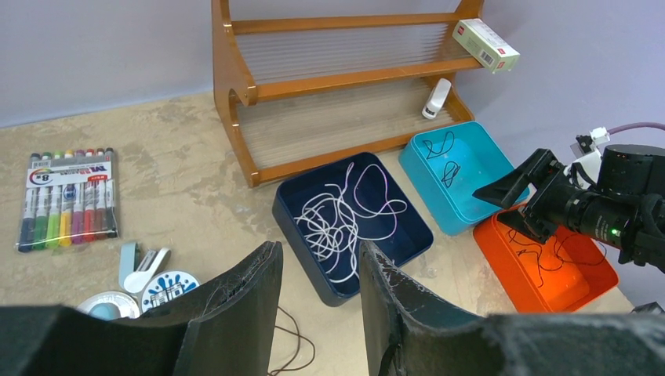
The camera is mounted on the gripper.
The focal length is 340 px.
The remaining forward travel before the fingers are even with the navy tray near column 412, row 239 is 229 millimeters.
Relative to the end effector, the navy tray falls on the right.
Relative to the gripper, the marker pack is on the left.
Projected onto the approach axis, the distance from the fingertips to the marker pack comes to 178 millimeters.
